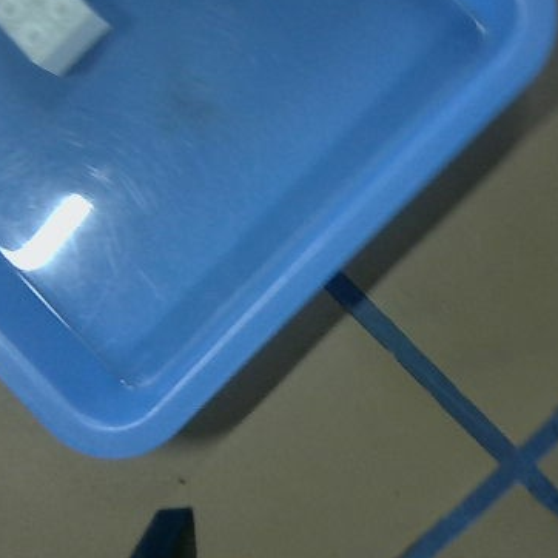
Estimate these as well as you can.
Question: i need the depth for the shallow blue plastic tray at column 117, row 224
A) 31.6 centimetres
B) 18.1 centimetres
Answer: A

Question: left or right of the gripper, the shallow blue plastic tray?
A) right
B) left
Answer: B

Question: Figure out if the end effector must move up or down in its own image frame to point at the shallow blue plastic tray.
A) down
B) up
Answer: B

